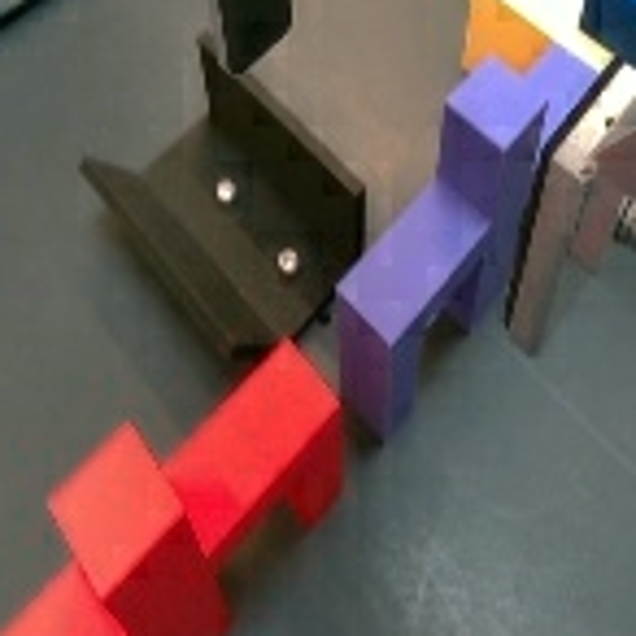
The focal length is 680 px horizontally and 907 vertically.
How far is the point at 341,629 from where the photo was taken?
0.932 ft

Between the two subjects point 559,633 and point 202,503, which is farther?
point 559,633

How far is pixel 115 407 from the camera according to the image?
33.0cm

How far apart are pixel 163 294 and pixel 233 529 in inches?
5.71

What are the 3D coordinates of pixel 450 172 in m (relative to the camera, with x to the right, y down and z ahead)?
(0.057, -0.047, 0.286)

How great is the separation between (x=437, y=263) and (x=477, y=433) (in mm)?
76

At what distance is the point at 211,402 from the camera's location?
330 mm

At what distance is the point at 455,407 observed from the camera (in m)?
0.323

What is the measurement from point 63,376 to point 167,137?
12.5 centimetres

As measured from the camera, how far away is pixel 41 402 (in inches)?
13.12

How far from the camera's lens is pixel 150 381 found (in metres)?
0.336

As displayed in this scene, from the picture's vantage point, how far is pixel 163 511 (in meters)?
0.204

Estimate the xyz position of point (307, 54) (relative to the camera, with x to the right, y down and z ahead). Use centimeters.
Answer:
(-0.7, -12.5, 42.6)

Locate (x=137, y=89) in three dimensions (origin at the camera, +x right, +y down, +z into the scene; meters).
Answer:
(-0.111, -0.106, 0.419)

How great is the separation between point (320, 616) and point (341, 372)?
8.0 centimetres

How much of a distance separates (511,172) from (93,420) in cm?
21.0

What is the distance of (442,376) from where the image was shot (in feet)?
1.083

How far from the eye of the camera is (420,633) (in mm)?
282

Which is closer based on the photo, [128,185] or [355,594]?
[355,594]

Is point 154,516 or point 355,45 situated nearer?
point 154,516

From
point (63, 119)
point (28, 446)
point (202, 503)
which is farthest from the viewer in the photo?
point (63, 119)

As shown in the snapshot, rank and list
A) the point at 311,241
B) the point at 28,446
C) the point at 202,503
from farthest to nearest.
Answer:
the point at 311,241 → the point at 28,446 → the point at 202,503

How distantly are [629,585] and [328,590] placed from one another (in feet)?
0.422
